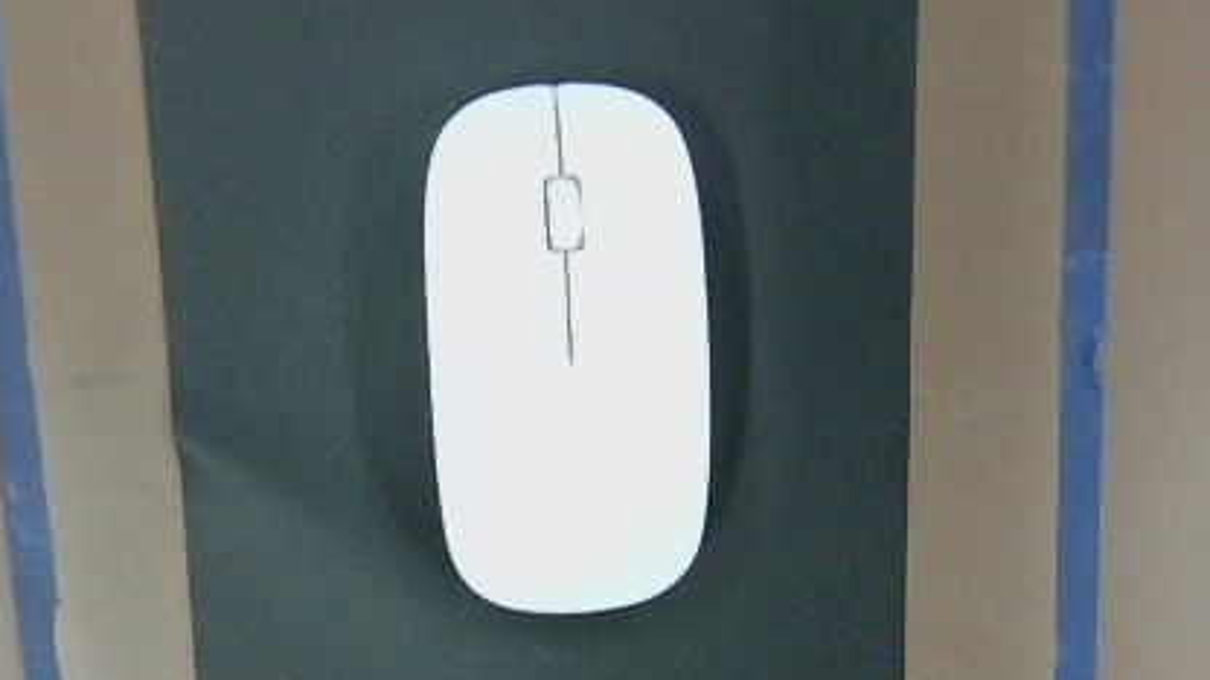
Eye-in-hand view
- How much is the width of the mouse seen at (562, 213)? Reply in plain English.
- The width across the mouse seen at (562, 213) works out to 0.060 m.
